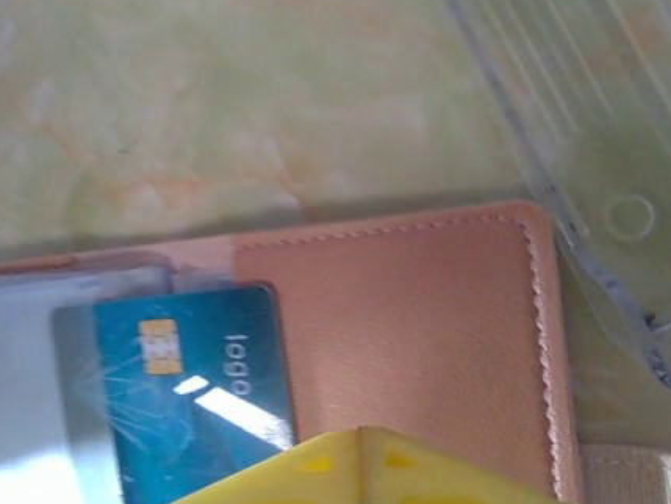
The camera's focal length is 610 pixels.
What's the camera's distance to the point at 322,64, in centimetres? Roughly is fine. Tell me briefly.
12 cm, roughly.
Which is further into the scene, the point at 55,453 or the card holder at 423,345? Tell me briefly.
It's the point at 55,453.
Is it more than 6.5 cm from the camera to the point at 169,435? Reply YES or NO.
YES
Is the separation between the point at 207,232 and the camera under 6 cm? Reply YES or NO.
NO
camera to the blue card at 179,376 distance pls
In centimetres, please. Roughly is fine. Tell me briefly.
Close to 12 cm.
